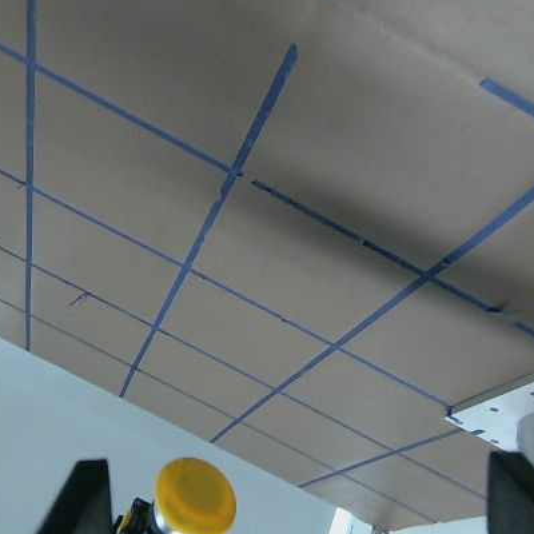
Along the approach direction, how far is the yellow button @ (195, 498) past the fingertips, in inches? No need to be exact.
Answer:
7 inches.
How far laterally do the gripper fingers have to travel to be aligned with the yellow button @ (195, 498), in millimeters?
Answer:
About 43 millimeters left, I think.
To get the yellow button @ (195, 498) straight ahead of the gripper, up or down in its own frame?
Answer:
Move the gripper down.
